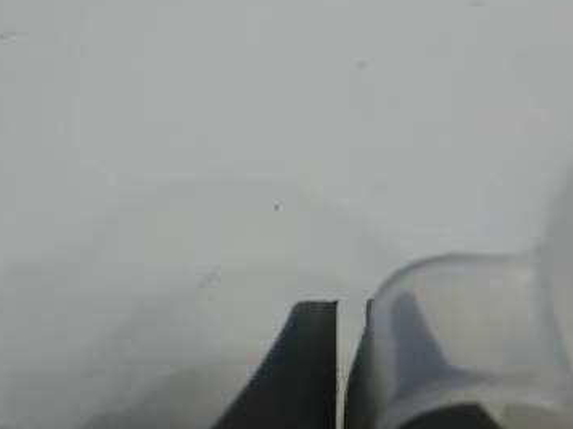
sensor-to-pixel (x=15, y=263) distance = 7 inches
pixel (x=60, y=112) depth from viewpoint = 9 inches
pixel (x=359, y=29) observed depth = 10 inches
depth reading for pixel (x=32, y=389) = 7 inches
